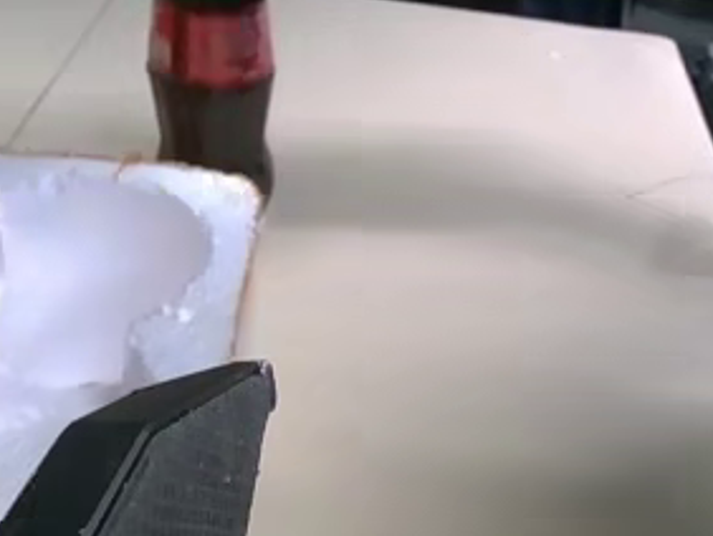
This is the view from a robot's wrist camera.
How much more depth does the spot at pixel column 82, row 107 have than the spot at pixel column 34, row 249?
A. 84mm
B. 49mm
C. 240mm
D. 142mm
C
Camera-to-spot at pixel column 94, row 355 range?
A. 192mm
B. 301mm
B
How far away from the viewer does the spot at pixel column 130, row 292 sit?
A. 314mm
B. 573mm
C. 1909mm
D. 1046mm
A
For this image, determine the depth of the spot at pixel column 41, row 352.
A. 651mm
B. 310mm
B
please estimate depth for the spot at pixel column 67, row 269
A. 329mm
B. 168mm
A
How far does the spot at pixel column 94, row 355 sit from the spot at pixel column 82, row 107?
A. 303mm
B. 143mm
A
